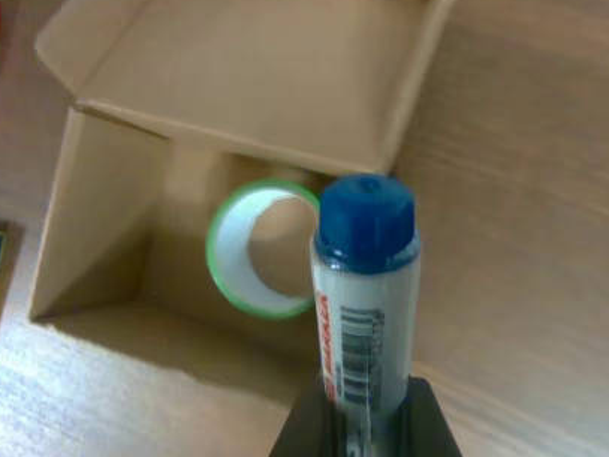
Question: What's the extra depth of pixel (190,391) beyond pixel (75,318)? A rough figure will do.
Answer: approximately 0.07 m

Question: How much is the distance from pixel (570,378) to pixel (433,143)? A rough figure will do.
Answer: approximately 0.19 m

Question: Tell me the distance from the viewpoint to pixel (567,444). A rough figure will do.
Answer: approximately 0.31 m

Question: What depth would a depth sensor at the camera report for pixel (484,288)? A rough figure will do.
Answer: approximately 0.33 m

